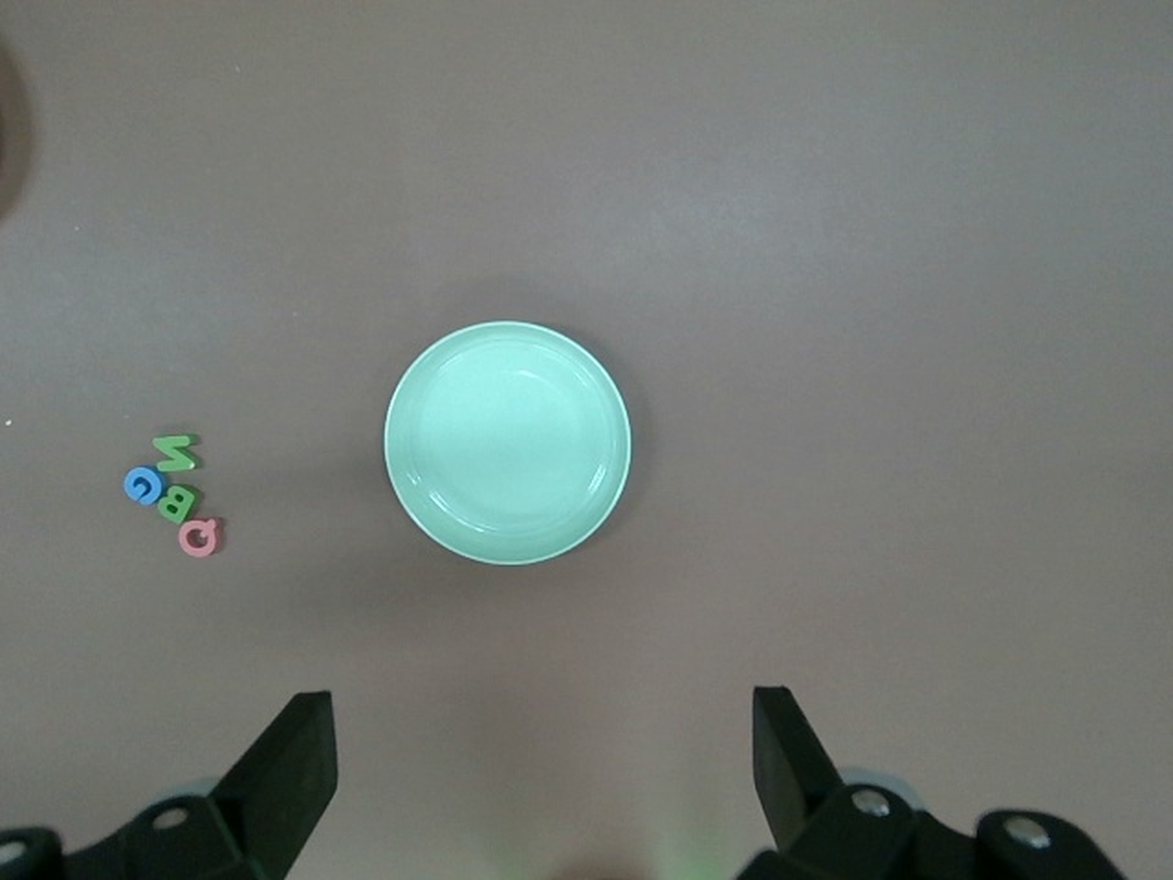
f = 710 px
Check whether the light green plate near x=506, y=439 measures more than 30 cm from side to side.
No
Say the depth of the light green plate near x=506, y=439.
Somewhere near 59.2 cm.
